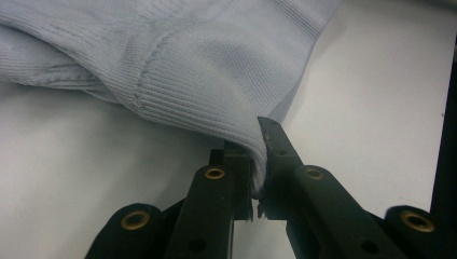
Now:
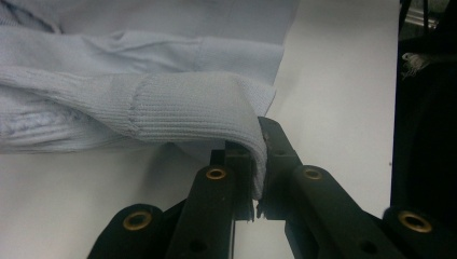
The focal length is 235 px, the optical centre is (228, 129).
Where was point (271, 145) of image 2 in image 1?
on the gripper
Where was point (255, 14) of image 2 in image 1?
out of view
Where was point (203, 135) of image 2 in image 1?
moved
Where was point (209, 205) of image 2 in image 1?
on the gripper
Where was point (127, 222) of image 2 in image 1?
on the gripper
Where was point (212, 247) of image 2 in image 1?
on the gripper
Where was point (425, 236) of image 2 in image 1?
on the gripper
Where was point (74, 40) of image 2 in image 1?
out of view
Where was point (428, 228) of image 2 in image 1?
on the gripper
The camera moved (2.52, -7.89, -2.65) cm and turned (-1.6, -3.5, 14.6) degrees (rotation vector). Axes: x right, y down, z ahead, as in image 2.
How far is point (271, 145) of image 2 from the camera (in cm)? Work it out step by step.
Match in image 1: it moves with the camera, so can't triangulate
Depth by eye ~ 9.0 cm
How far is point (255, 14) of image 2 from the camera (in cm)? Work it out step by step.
Match in image 1: out of view, so can't triangulate
Depth by eye ~ 22.1 cm
